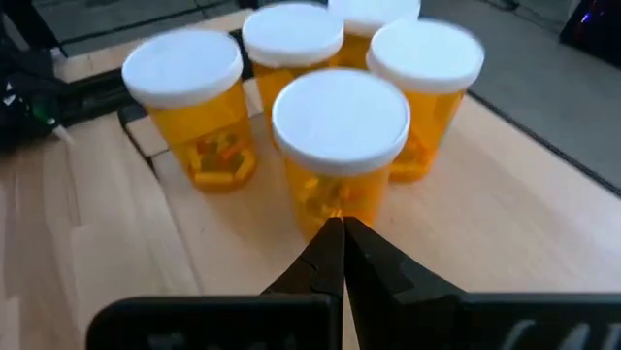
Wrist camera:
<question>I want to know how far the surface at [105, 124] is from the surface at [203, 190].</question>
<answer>Around 34.0 cm.</answer>
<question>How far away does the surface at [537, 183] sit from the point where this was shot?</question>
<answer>Around 16.3 cm.</answer>
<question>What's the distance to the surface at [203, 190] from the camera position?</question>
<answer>Around 16.2 cm.</answer>
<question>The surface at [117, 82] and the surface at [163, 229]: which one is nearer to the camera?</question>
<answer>The surface at [163, 229].</answer>
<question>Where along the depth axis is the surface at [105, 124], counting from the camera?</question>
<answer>Around 41.1 cm.</answer>
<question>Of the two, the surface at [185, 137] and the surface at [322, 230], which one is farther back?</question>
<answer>The surface at [185, 137].</answer>
